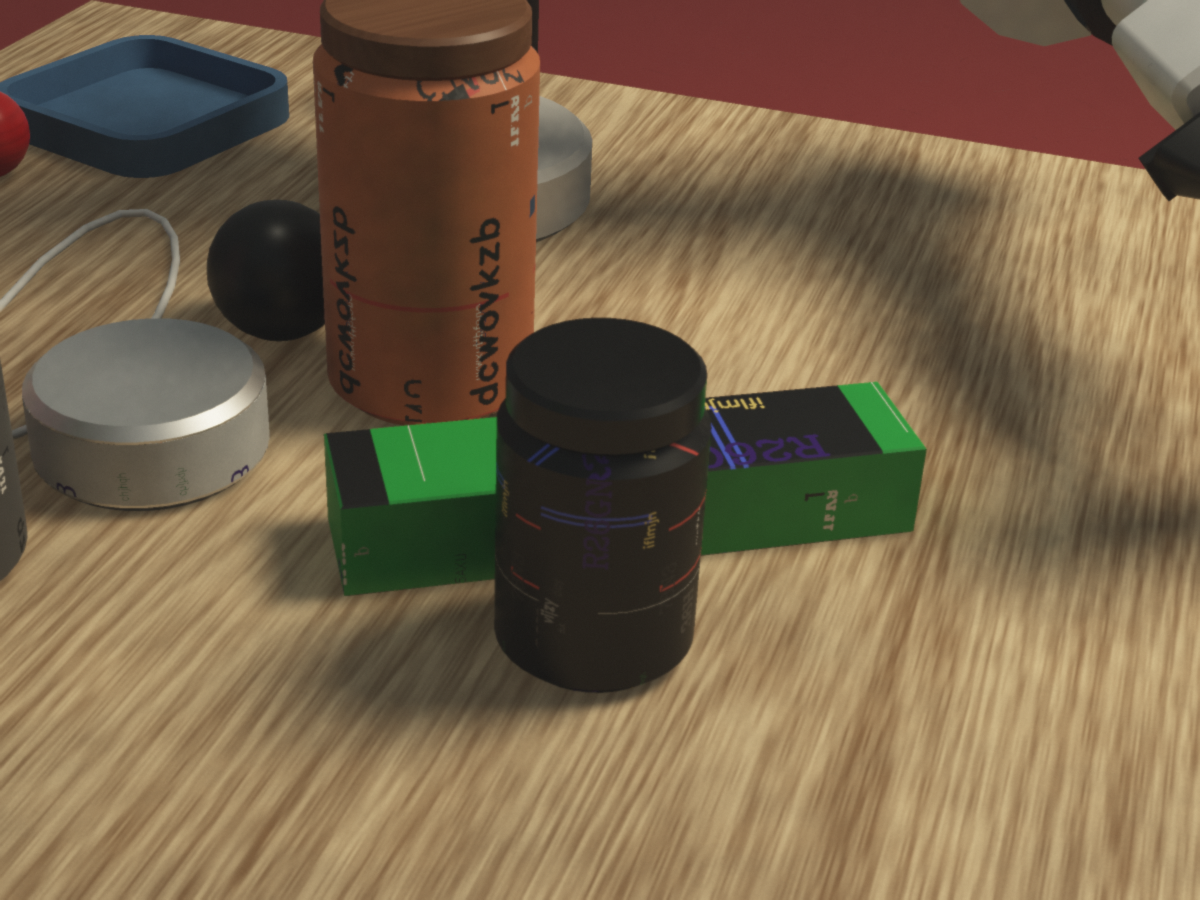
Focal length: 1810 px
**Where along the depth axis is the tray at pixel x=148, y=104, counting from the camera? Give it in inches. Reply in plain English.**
37.0 inches or so.

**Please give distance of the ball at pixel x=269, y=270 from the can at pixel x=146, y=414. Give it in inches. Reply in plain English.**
Roughly 4.0 inches in a straight line.

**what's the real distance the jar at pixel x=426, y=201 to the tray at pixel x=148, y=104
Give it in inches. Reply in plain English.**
Roughly 14.3 inches.

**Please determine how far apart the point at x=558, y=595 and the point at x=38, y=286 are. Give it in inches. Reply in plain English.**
My estimate is 13.6 inches.

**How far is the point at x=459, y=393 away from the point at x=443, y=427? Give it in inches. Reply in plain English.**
I get 2.2 inches.

